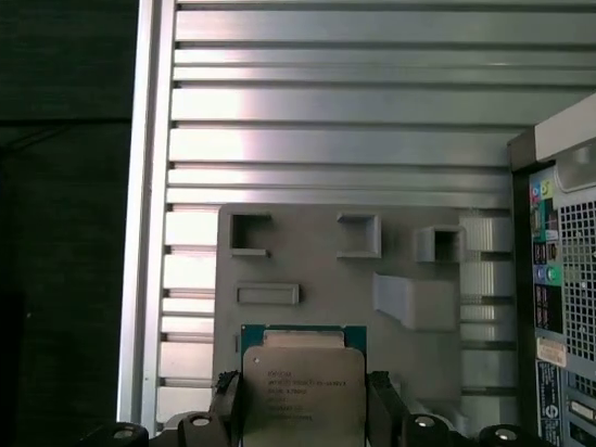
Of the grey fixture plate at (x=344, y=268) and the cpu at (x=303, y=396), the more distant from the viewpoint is the grey fixture plate.
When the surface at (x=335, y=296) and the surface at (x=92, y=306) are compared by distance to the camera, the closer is the surface at (x=335, y=296).
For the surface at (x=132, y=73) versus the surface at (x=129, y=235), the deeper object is the surface at (x=132, y=73).
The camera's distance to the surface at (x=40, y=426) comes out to 116.5 cm.
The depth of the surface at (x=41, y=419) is 116.7 cm.
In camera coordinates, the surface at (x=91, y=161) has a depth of 124.4 cm.
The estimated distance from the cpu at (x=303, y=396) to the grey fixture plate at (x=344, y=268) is 24.2 cm.
